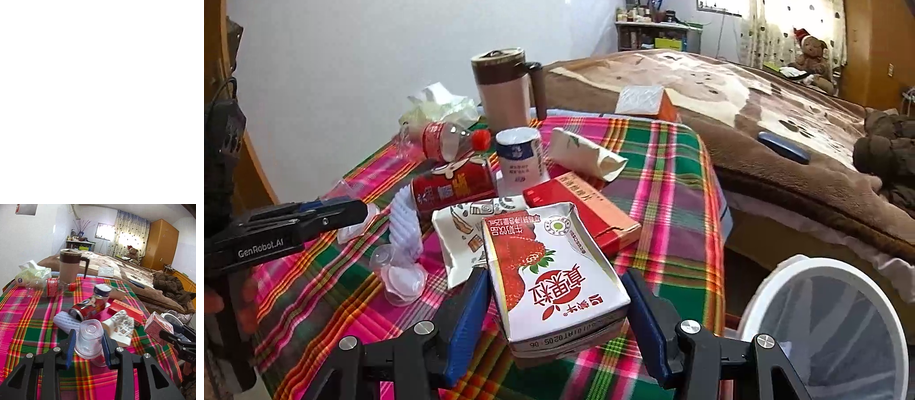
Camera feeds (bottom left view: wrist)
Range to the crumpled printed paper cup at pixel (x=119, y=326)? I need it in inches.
8 inches
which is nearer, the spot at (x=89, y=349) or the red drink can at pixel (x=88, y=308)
the spot at (x=89, y=349)
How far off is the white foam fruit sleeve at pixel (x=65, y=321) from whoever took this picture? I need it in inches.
7 inches
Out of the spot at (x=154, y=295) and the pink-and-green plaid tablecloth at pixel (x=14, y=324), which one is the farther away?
the spot at (x=154, y=295)
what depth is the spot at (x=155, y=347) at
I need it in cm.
20 centimeters
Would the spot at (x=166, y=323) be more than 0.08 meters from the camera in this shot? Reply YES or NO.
YES
